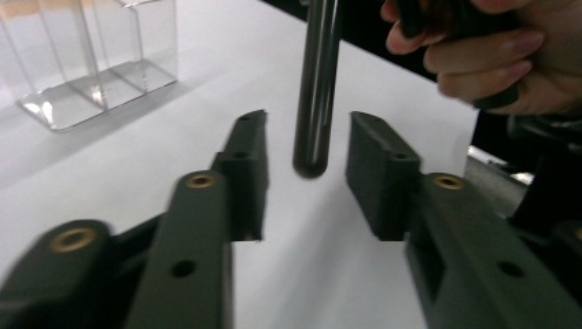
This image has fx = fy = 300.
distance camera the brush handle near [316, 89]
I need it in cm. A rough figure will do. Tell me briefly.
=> The z-distance from the camera to the brush handle near [316, 89] is 11 centimeters.
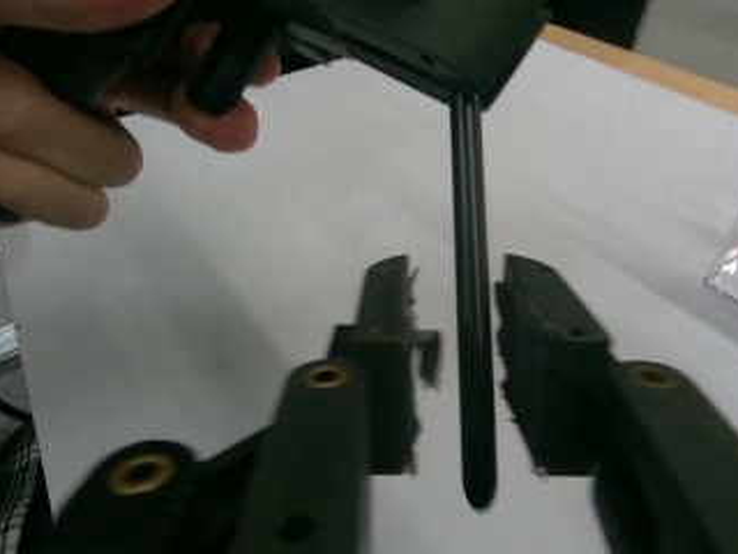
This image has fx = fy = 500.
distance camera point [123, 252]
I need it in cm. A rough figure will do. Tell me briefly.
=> The z-distance from the camera to point [123, 252] is 30 centimeters.
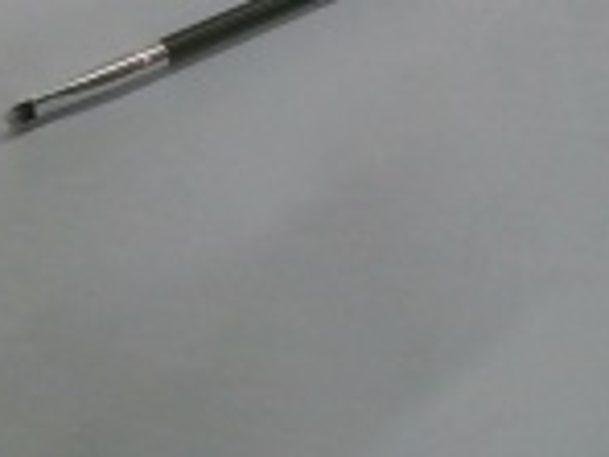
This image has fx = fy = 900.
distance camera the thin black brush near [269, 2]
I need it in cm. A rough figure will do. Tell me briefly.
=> The z-distance from the camera to the thin black brush near [269, 2] is 20 centimeters.
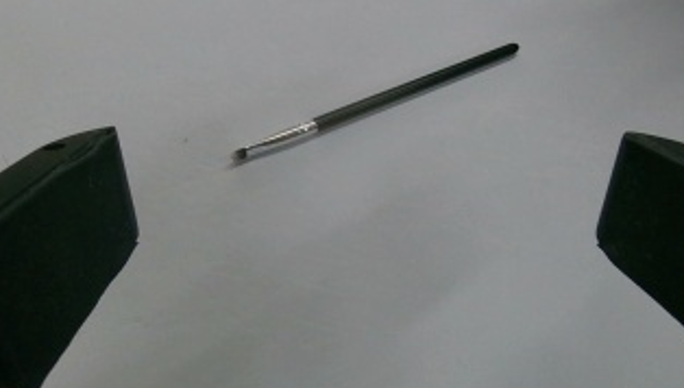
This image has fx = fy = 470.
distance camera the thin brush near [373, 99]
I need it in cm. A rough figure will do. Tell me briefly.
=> The z-distance from the camera to the thin brush near [373, 99] is 20 centimeters.
